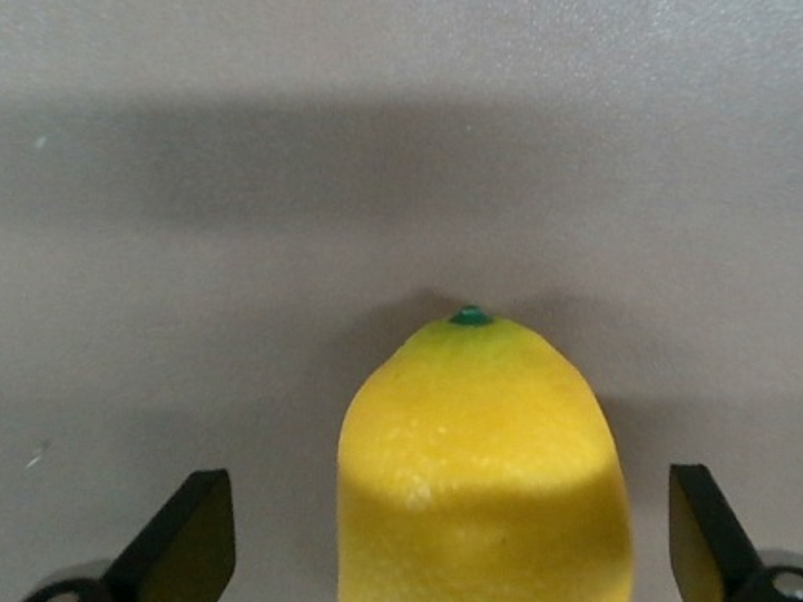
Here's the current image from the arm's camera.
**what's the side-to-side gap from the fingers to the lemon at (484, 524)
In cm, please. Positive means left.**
-0.8

